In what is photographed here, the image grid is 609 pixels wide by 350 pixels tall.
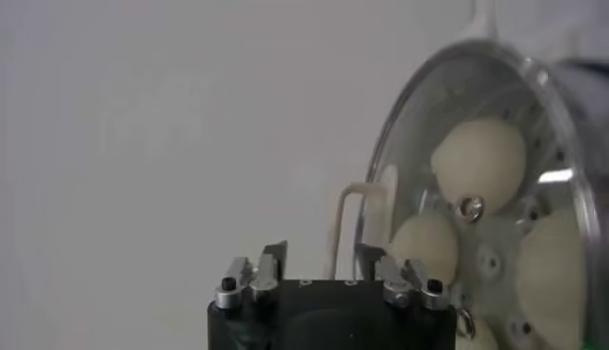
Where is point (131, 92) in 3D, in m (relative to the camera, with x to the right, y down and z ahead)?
(-0.283, -0.136, 0.505)

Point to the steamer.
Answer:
(495,190)

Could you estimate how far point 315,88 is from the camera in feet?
1.76

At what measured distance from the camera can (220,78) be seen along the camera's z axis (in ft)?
1.66

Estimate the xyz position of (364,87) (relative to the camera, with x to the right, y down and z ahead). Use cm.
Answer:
(10.5, -16.0, 56.0)

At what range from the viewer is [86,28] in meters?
0.51

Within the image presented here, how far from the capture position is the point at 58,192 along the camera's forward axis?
19.19 inches

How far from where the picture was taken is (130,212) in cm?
49.7

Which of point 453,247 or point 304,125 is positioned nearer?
point 453,247

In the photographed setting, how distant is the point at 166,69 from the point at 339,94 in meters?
0.29

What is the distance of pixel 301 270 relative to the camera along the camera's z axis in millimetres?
514

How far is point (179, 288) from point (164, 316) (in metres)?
0.05

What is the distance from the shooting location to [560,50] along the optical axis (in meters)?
0.41

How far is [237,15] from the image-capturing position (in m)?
0.52

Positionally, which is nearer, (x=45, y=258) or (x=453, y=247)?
(x=453, y=247)

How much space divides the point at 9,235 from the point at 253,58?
465 millimetres

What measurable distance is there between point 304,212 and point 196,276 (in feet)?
0.66
